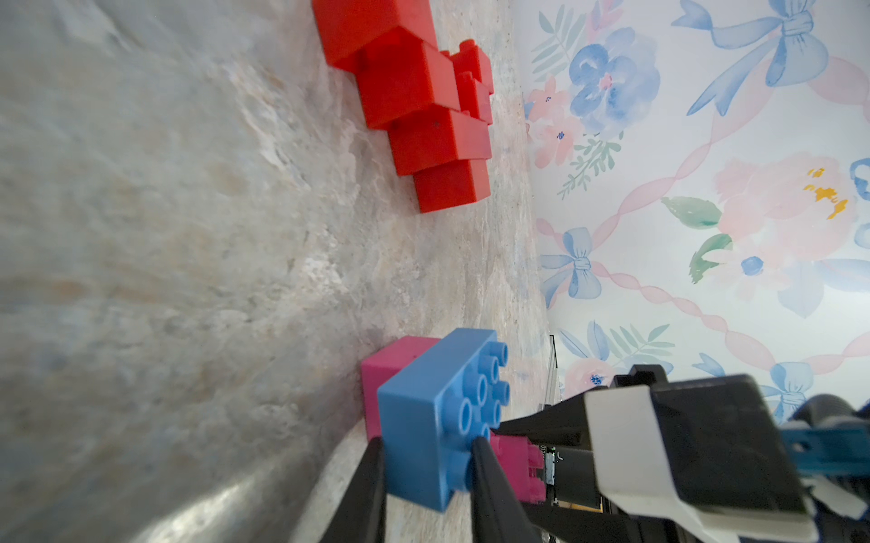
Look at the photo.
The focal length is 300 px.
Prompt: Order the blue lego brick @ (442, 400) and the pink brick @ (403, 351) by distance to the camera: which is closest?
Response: The blue lego brick.

